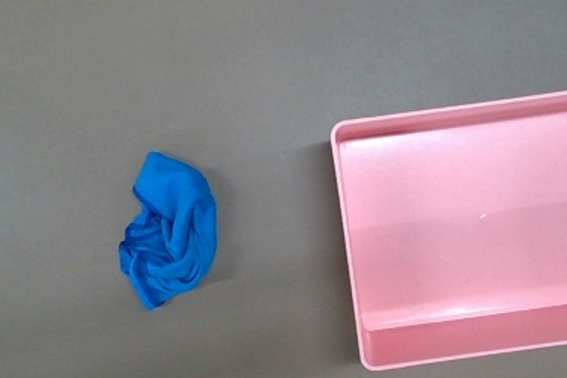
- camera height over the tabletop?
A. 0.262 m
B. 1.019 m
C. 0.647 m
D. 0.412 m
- C. 0.647 m
